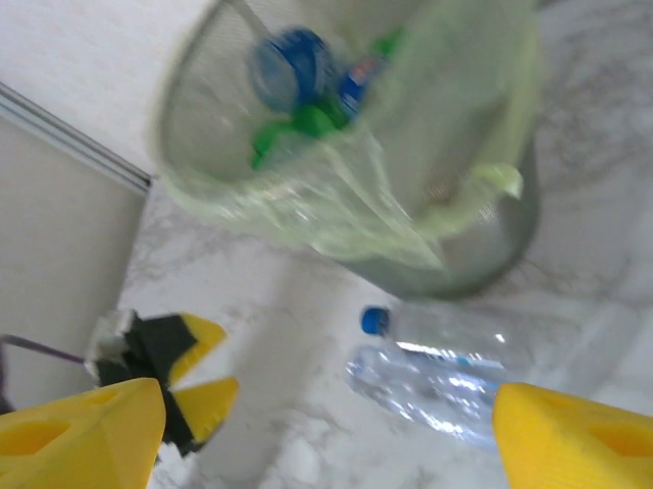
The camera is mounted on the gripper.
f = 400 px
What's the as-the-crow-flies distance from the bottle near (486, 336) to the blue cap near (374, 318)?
~10.8 centimetres
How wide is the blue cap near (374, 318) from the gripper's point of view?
I'd estimate 2.6 centimetres.
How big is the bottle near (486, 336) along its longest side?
My estimate is 18.4 centimetres.
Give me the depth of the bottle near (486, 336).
Around 38.4 centimetres.
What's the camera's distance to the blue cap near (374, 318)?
Roughly 41.1 centimetres from the viewpoint.
